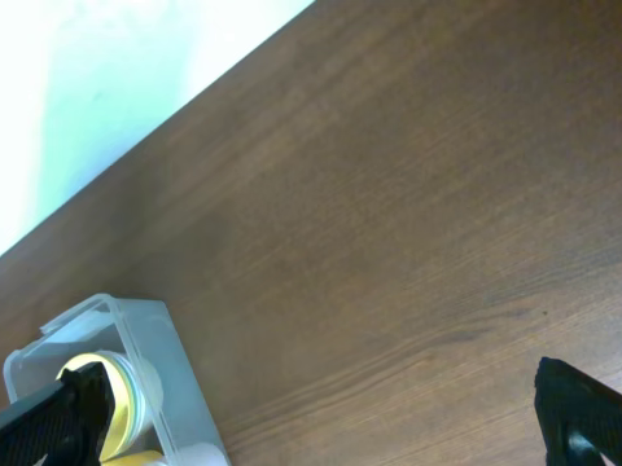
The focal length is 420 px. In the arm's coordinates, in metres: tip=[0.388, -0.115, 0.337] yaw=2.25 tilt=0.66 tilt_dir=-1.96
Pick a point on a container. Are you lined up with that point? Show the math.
Container: at (119, 325)
Spot straight below the gripper: (438, 312)
Error right in the picture ≈ -0.316 m
Error up in the picture ≈ -0.017 m
Picture right, in the arm's axes = (cos(yaw), sin(yaw)) = (cos(2.25), sin(2.25)) = (-0.628, 0.778)
Picture up, in the arm's axes = (-sin(yaw), cos(yaw)) = (-0.778, -0.628)
Move = error right × picture right + error up × picture up = -0.316 × (-0.628, 0.778) + (-0.017) × (-0.778, -0.628) = (0.212, -0.235) m
New position = tip + move = (0.388, -0.115) + (0.212, -0.235) = (0.600, -0.350) m
Distance to move = √(0.212² + (-0.235)²) = 0.316 m
Lined up (within 0.02 m)? 0.316 ≥ 0.02, so no
